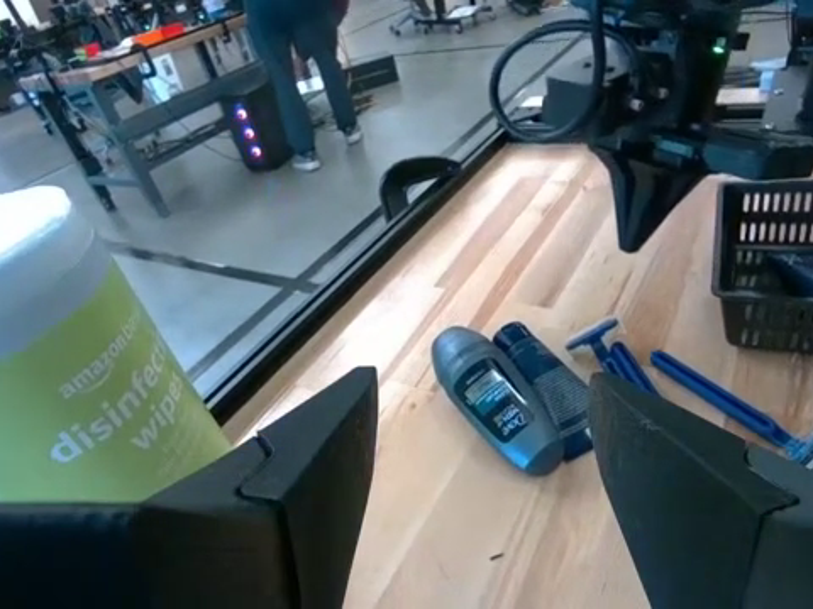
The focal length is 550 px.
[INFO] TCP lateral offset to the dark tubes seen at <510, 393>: 3.3 centimeters to the right
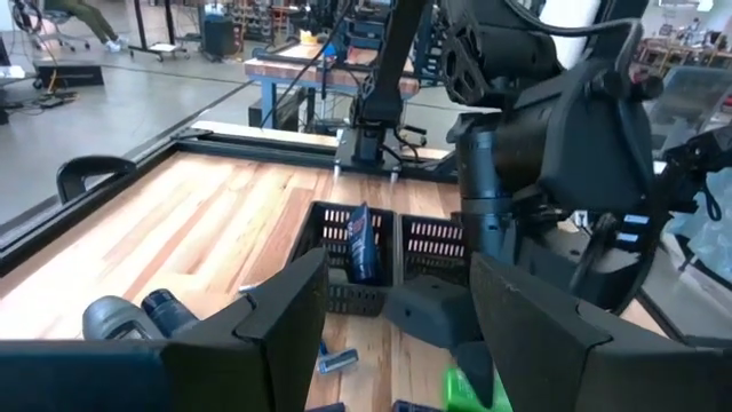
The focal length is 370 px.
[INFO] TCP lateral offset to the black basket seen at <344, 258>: 4.1 centimeters to the left
